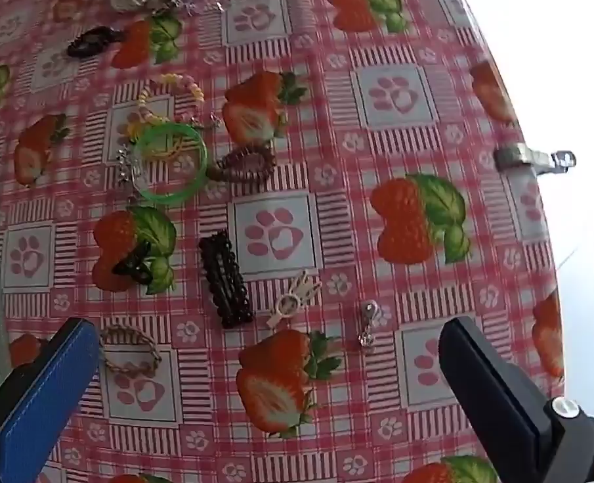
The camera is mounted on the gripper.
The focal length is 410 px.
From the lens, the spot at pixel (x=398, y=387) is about 30.7 cm away.
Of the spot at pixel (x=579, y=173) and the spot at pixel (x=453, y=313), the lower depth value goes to the spot at pixel (x=453, y=313).
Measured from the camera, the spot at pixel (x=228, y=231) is 34.4 cm away.
